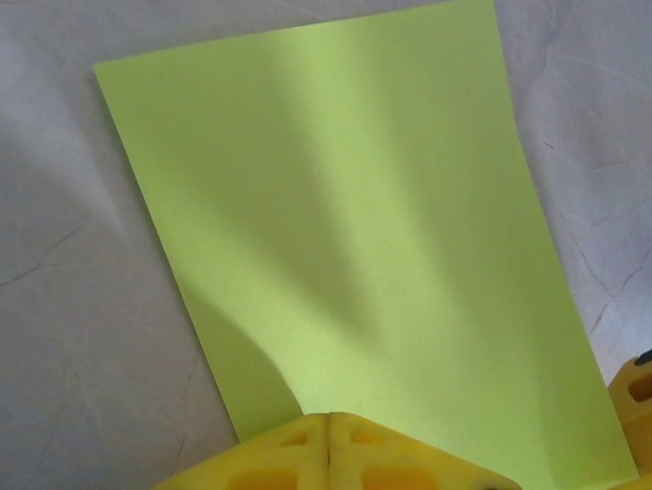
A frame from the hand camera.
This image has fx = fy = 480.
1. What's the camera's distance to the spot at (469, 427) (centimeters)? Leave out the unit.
11.6
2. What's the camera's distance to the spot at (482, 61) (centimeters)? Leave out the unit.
11.6
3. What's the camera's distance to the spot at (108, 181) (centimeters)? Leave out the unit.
7.0
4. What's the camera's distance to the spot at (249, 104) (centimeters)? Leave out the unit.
8.3
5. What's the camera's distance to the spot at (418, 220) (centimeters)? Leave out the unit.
10.6
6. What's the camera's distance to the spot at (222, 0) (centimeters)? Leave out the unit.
7.9
